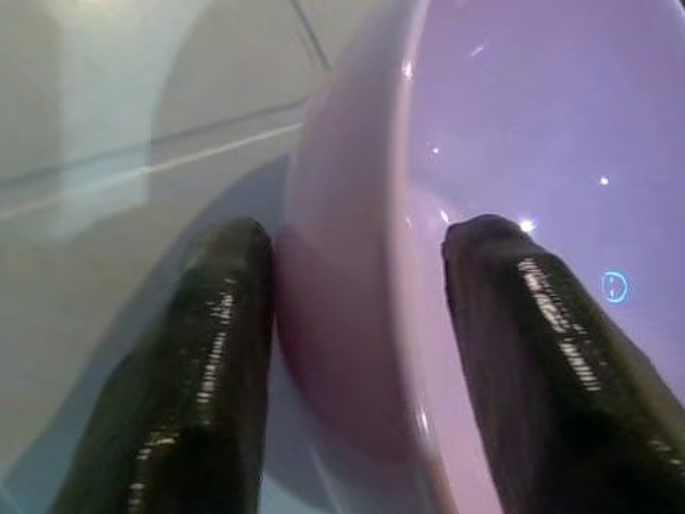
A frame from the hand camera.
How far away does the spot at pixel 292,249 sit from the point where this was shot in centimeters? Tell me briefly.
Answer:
About 9.4 cm from the camera.
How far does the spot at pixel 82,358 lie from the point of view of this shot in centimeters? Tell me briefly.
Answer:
10.0 cm.
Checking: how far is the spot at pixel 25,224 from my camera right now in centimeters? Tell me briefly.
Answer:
Looks like 9.8 cm.
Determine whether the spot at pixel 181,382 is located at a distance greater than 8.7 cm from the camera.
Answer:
no
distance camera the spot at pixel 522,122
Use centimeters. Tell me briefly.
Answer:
The camera is 17.1 cm from the spot at pixel 522,122.
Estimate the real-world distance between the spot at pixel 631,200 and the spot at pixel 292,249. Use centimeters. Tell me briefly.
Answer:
Somewhere around 13.1 cm.
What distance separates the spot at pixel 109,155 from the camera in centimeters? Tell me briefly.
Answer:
Estimated at 10.8 cm.
